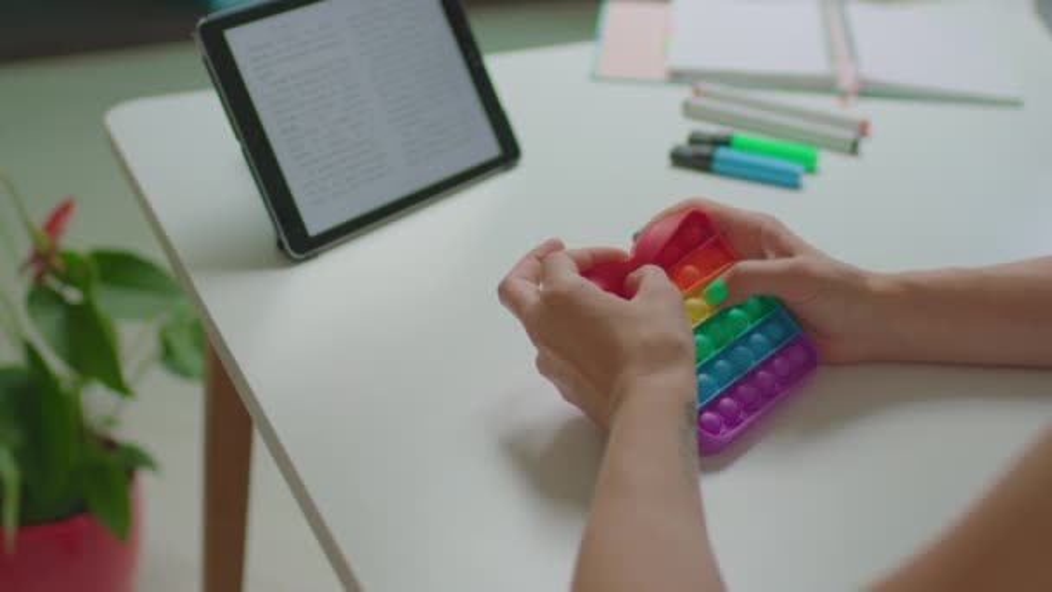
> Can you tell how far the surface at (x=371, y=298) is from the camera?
Estimated at 1.32 metres.
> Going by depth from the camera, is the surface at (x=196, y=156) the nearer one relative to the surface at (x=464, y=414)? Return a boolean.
False
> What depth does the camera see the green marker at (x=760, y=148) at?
I'd say 1.52 metres.
